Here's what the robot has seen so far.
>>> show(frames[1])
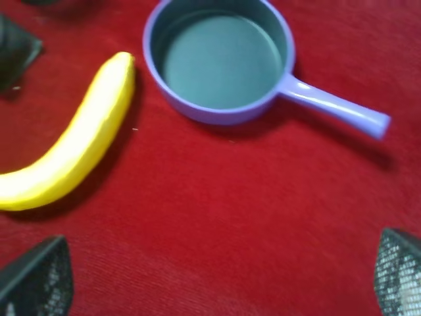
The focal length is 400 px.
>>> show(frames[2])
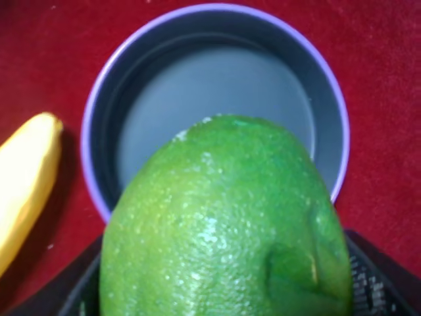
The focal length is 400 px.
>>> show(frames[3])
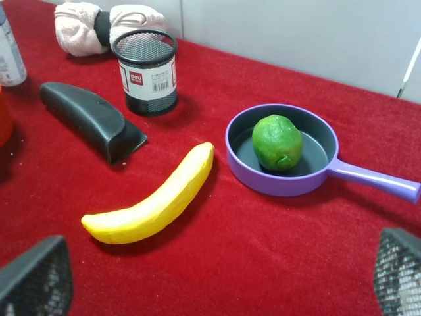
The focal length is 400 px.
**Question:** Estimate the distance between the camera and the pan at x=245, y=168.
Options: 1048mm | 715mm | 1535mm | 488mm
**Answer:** 488mm

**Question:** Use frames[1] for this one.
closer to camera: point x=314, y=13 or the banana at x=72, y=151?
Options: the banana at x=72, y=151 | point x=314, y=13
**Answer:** the banana at x=72, y=151

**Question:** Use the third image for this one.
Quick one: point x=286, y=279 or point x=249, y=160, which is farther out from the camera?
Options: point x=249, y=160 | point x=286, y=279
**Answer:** point x=249, y=160

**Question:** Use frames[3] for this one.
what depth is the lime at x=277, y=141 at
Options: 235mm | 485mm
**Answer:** 485mm

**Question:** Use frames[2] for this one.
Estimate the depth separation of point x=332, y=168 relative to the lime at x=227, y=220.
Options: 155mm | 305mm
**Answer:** 155mm

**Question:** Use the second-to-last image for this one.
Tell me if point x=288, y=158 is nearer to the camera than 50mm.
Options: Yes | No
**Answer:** No

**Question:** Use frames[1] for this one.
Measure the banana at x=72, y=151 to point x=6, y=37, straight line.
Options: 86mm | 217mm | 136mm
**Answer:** 136mm

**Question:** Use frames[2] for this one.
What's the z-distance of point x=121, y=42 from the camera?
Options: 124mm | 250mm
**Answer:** 250mm

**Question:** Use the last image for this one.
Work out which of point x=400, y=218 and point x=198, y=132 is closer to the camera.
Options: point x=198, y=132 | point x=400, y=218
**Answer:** point x=400, y=218

